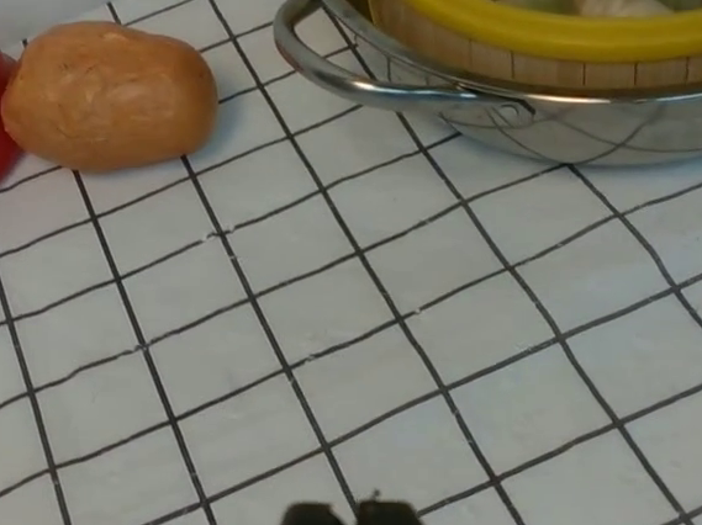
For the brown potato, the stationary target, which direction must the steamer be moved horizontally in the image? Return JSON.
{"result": "left"}

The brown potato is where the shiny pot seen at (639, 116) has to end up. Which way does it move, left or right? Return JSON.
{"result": "left"}

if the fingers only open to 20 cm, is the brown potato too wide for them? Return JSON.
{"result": false}

